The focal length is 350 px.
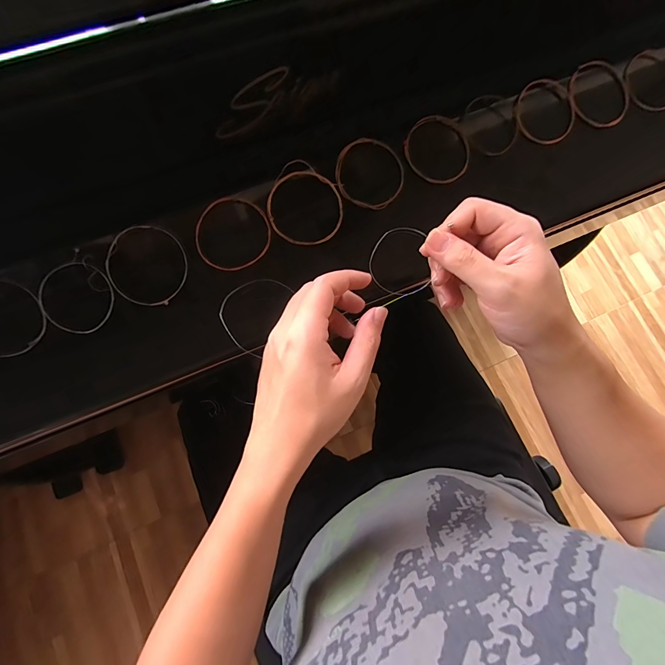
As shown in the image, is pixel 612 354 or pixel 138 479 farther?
pixel 612 354

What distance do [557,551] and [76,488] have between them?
1.246 metres

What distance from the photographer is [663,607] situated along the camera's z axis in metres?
0.173

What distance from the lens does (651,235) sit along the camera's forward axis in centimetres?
124.0

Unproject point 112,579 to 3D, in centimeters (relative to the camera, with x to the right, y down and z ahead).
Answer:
(-64.5, 72.5, 102.2)

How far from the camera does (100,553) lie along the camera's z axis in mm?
1023

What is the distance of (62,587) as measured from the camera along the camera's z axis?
3.302 feet

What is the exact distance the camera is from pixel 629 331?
1.170 m

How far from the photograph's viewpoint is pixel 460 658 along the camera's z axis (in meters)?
0.182

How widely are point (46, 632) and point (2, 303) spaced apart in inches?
46.19

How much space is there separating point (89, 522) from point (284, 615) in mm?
943

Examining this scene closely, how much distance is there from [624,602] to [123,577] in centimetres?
125.7

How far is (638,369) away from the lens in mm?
1140

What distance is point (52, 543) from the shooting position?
104.1cm

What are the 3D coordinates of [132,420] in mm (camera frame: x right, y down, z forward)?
(-599, 264, 1040)

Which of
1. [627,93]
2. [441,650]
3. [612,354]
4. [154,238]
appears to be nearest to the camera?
[441,650]

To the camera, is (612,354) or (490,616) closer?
(490,616)

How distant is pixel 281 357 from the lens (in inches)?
8.87

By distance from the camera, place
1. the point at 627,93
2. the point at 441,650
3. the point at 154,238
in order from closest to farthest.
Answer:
the point at 441,650, the point at 627,93, the point at 154,238

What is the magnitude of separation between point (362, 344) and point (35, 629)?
4.571ft

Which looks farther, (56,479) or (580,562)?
(56,479)

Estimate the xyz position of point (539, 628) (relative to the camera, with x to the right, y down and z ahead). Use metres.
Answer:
(0.109, 0.155, 0.182)

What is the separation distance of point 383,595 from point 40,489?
1192 millimetres
